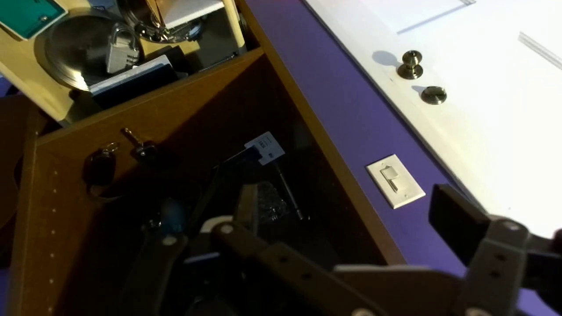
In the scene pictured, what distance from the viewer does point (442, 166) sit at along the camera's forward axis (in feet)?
2.348

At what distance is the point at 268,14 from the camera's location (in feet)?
3.929

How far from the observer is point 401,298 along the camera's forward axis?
0.085 meters

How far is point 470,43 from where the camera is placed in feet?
3.198

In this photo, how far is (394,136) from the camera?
0.771 meters

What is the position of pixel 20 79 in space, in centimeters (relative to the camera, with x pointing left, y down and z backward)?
(34.2, -10.5, -42.1)

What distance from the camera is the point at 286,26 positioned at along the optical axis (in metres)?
1.131

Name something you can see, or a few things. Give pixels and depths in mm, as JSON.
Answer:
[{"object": "padlock", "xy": [120, 52], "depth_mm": 480}]

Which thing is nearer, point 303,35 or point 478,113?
point 478,113

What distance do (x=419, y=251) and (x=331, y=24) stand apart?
85.6 cm

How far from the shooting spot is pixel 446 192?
145mm

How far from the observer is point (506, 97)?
2.704ft

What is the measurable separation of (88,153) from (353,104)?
627 millimetres

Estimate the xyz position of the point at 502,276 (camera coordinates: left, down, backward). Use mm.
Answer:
(-57, 30, -84)

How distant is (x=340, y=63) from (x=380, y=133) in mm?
299

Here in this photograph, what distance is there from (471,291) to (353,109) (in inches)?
31.40

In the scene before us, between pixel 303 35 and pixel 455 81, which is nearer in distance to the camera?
pixel 455 81

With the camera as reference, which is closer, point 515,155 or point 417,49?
point 515,155
